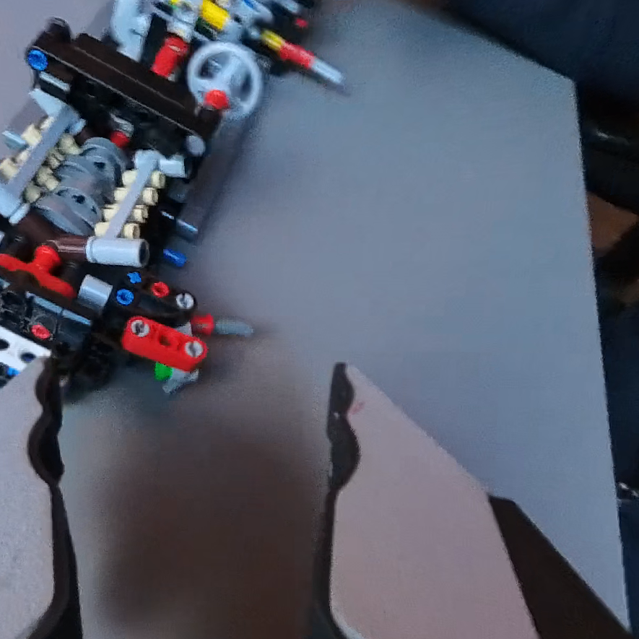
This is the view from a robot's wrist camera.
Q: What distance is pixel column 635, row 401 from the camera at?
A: Pixel column 635, row 401 is at a depth of 31.4 cm.
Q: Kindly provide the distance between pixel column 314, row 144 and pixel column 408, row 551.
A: A straight line from pixel column 314, row 144 to pixel column 408, row 551 would be 22.7 cm long.
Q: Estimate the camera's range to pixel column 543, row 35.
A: From the viewpoint of this photo, pixel column 543, row 35 is 40.4 cm away.
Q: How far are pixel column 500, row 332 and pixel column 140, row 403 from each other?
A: The segment joining pixel column 500, row 332 and pixel column 140, row 403 has a length of 16.0 cm.
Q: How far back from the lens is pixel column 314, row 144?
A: The z-distance from the camera to pixel column 314, row 144 is 28.0 cm.
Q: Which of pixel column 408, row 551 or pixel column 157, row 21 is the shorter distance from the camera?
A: Of pixel column 408, row 551 and pixel column 157, row 21, the camera is closer to pixel column 408, row 551.
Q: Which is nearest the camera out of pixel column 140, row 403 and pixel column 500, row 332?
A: Between pixel column 500, row 332 and pixel column 140, row 403, the nearer to the camera turns out to be pixel column 140, row 403.
